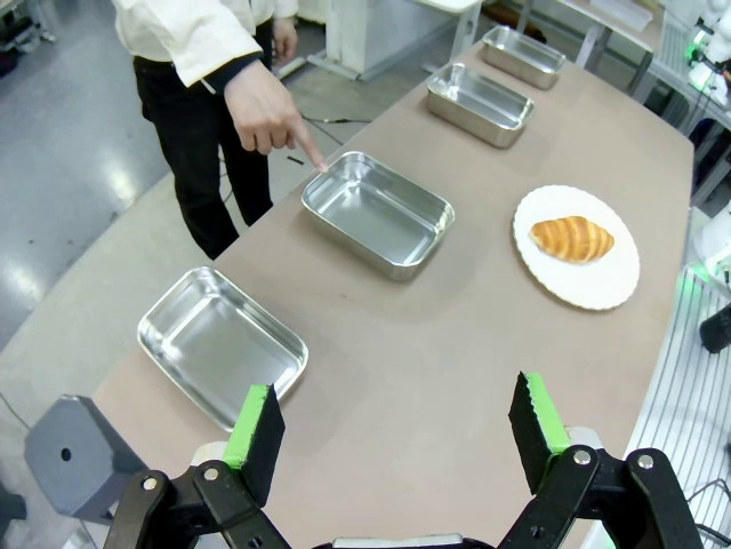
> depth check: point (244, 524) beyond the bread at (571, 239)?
no
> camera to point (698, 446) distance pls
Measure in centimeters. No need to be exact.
about 57cm
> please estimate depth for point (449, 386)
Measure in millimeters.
about 477mm
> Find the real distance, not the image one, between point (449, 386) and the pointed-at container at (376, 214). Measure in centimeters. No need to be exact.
about 26cm
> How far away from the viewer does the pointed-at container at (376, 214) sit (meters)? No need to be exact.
about 0.59m
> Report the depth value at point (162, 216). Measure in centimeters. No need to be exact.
about 166cm
